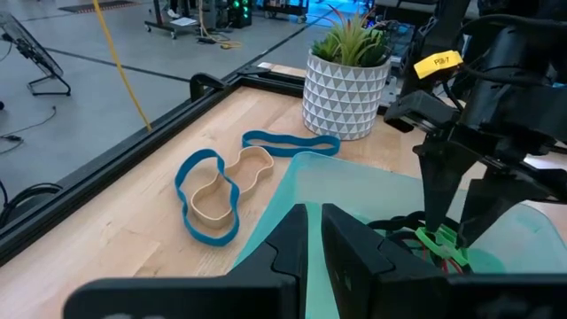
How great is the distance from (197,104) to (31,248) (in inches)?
12.66

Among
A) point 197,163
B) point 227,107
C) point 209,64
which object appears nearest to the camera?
point 197,163

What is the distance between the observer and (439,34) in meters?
0.47

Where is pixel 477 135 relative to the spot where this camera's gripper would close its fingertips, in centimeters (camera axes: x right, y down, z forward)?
(15.2, -4.2, 13.1)

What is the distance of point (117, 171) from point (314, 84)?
305 millimetres

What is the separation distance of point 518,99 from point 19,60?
408.4 cm

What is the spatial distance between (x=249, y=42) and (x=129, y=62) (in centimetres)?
167.5

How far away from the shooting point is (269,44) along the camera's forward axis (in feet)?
13.31

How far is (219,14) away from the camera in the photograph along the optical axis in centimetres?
442.8

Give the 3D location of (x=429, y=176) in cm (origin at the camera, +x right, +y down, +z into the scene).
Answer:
(13.1, 1.3, 26.2)

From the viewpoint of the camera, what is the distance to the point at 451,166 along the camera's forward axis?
24.1cm

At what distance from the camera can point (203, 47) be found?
12.331ft

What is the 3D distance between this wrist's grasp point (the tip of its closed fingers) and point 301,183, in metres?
0.24

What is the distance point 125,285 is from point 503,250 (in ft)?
1.24

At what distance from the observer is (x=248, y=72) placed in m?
0.65

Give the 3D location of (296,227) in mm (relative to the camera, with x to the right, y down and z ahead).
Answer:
(3, 19, 84)

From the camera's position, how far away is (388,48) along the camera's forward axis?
16.72 inches

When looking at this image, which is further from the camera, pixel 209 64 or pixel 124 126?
pixel 209 64

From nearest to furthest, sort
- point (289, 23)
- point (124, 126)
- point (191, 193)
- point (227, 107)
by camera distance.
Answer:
point (191, 193)
point (227, 107)
point (124, 126)
point (289, 23)

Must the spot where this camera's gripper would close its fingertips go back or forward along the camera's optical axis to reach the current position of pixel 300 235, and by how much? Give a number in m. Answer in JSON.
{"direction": "back", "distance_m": 0.031}

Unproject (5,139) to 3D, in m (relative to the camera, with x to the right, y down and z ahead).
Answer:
(-1.820, -0.148, 1.847)

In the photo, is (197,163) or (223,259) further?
(197,163)

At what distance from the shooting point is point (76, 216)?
12.15 inches

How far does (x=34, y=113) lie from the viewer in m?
2.13

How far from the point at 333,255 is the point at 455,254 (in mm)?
238

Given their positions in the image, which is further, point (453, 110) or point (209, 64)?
point (209, 64)

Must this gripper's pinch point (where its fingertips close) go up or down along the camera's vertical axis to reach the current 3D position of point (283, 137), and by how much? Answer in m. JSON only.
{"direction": "up", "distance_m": 0.058}
